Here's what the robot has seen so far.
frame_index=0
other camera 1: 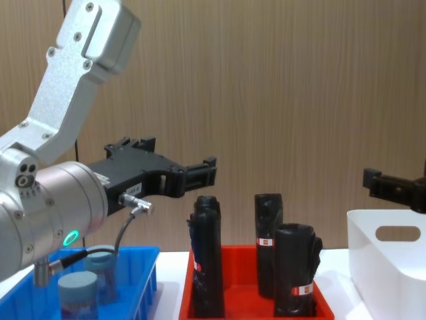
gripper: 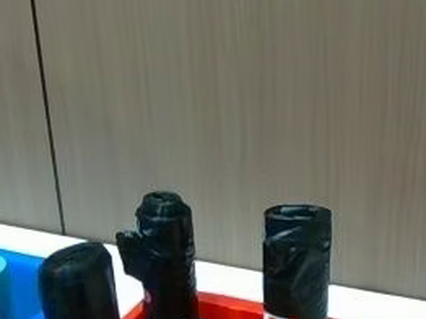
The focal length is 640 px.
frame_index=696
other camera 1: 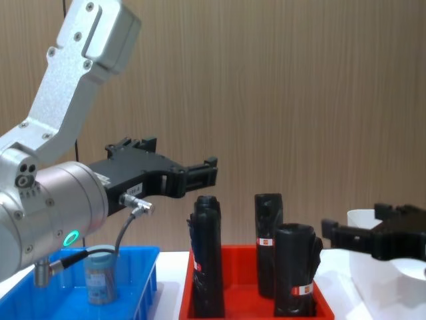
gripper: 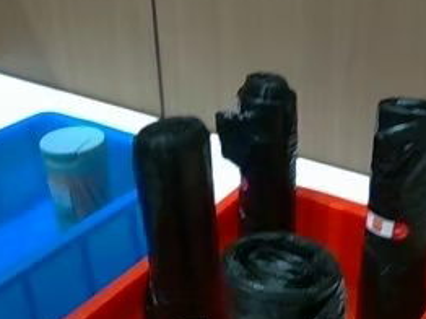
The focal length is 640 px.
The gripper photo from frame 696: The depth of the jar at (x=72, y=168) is 20.2 inches.
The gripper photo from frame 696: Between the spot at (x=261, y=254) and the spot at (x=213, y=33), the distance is 17.5 inches.
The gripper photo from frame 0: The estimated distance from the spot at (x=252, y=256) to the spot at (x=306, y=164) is 5.0 inches.
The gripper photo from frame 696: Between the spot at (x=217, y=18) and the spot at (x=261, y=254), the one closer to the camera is the spot at (x=261, y=254).
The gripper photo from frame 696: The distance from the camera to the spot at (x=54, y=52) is 32.3 inches.
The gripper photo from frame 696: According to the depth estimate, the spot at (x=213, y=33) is 26.2 inches from the camera.
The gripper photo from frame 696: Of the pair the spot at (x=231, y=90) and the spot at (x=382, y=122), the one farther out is the spot at (x=231, y=90).
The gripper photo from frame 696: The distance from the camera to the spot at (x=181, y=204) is 13.8 inches.
